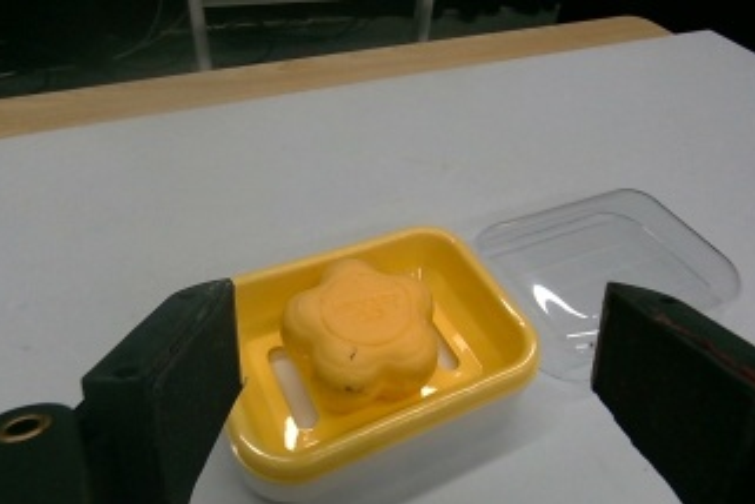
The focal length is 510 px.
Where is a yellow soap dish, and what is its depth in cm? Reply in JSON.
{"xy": [492, 319], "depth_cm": 23.0}
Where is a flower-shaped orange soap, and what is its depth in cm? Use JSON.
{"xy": [363, 330], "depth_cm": 19.6}
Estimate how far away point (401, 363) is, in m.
0.19
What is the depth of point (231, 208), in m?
0.30
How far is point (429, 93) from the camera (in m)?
0.41
